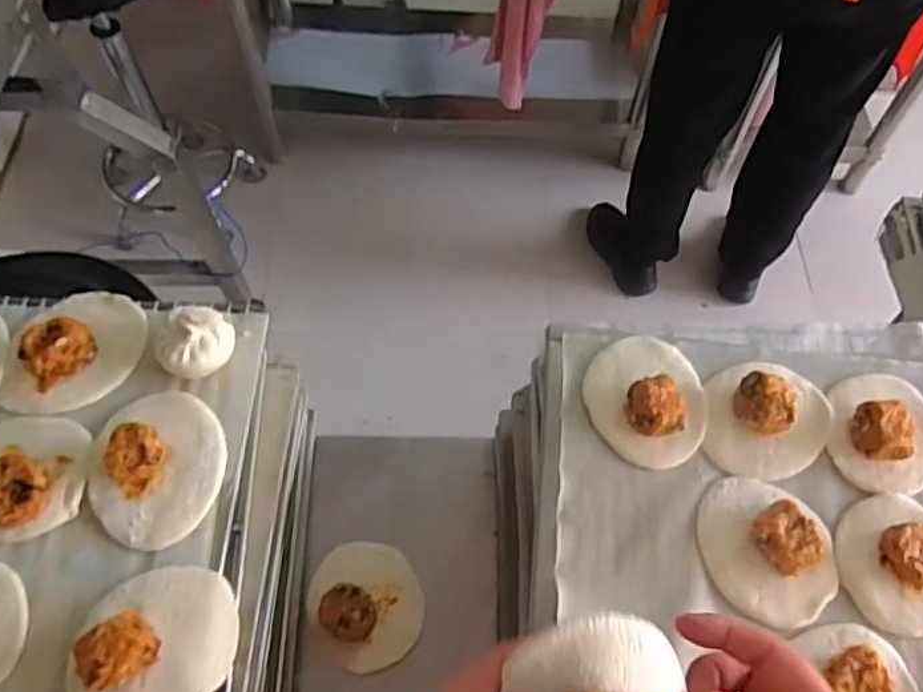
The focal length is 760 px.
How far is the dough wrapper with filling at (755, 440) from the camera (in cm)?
54.6
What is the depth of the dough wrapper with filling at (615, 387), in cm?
54.6
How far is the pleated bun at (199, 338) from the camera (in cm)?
55.9
